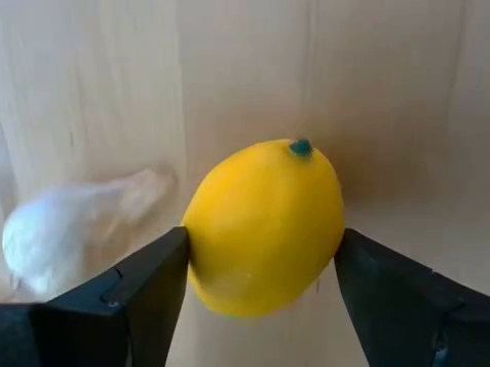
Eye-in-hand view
the lemon located at (263, 226) distance from fingertips:
2.1 cm
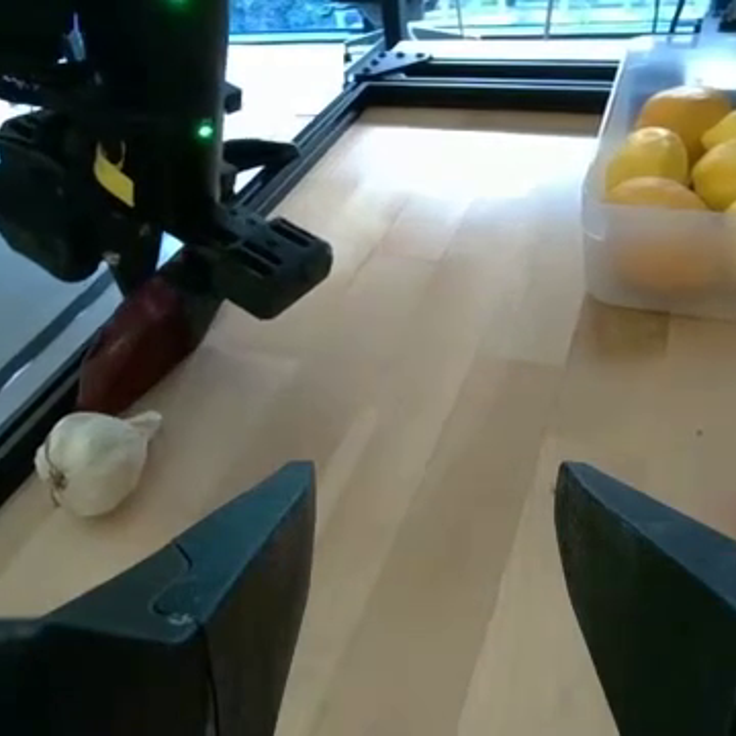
the garlic bulb located at (99, 458) distance from fingertips:
23.0 cm
